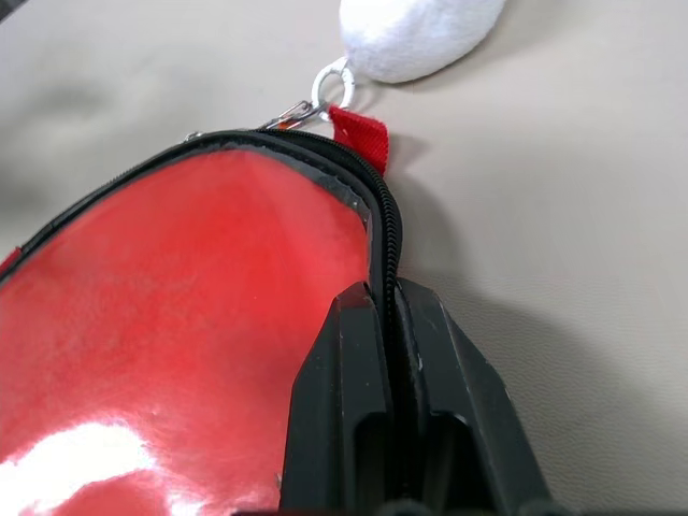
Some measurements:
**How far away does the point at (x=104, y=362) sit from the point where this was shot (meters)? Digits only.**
0.13

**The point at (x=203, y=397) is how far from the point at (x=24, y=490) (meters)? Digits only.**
0.07

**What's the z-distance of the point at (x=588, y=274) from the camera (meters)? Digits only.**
0.11

